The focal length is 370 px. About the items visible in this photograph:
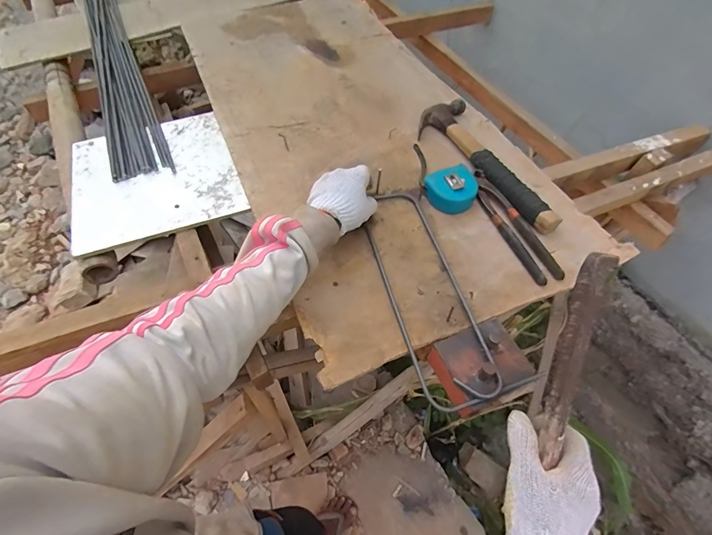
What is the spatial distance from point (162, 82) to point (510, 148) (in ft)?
2.77

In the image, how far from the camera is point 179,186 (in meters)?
0.63

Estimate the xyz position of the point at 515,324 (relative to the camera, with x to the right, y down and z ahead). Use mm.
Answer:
(454, 161, 1062)

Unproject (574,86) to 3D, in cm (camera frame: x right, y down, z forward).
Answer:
(67.9, -56.2, 115.5)

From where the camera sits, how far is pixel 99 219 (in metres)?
0.58

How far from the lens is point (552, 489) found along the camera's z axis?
34.0 cm

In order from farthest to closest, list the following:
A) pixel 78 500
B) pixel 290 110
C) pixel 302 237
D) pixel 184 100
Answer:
1. pixel 184 100
2. pixel 290 110
3. pixel 302 237
4. pixel 78 500

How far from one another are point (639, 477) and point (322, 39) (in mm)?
1733

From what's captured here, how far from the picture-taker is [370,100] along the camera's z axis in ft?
2.53

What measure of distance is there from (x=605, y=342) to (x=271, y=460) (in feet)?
3.94

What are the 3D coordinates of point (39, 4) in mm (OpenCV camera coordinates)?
(-1023, -847, 1156)

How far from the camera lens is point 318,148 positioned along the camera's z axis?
26.78 inches

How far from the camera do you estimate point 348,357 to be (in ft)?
1.52

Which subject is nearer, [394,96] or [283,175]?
[283,175]

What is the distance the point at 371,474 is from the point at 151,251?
49.87 inches

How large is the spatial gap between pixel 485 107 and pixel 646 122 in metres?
0.41

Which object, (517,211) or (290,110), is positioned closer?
(517,211)

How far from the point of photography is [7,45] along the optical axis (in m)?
0.85

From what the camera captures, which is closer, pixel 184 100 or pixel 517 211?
pixel 517 211

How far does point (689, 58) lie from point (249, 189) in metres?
1.08

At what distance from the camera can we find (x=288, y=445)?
1.25 meters

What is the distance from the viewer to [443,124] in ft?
2.33

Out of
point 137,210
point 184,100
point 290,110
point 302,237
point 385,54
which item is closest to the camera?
point 302,237
